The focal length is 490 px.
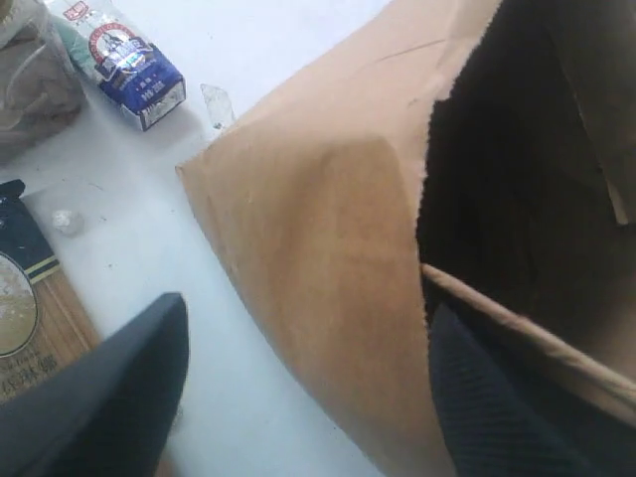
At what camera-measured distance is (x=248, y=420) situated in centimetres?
36.8

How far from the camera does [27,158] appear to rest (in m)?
0.366

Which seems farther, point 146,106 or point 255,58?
point 255,58

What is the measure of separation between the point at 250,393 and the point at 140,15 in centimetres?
32.1

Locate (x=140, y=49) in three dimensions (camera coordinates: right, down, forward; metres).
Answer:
(-0.127, -0.121, 0.355)

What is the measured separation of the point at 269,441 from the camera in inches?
14.52

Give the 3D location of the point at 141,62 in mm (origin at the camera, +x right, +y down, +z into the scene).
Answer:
(-125, -111, 351)

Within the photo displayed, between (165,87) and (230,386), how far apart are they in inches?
8.89

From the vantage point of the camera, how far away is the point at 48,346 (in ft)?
1.082

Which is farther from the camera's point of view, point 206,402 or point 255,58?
point 255,58

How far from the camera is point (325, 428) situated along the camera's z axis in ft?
1.249

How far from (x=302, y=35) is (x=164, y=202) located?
20.0 centimetres

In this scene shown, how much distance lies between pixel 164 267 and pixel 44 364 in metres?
0.099

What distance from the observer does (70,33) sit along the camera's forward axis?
1.140ft

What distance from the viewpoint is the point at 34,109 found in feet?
1.091

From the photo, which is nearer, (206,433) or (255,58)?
(206,433)

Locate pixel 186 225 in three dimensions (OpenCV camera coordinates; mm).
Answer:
(-104, 6, 387)

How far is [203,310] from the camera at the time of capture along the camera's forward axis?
37.7 cm

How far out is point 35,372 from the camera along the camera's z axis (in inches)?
12.73

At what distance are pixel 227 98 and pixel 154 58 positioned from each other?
76 mm

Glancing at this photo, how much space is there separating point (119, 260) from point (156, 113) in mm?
115
